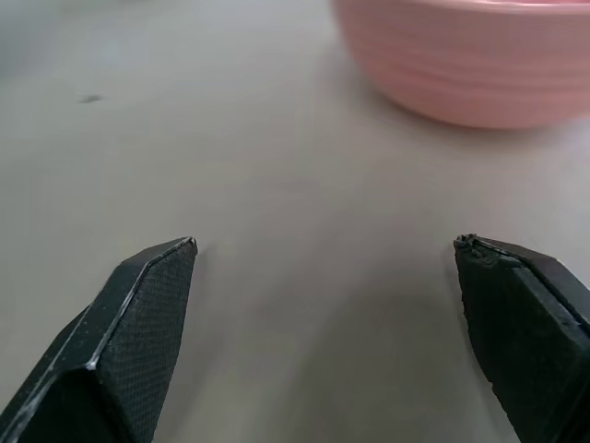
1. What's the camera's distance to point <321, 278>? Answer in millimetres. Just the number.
102
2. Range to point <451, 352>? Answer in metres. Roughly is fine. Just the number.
0.08
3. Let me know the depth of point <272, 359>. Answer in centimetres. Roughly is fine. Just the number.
9
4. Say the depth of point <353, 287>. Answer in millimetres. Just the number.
99
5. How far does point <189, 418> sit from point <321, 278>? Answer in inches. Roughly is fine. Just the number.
2
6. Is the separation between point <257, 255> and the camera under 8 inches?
yes
